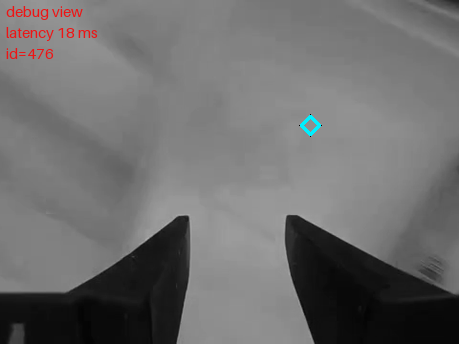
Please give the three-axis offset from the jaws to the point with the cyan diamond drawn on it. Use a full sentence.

The end effector reaches the point with the cyan diamond drawn on it with its fingertips after moving 4.0 cm to the right, 2.3 cm up and 6.2 cm forward.

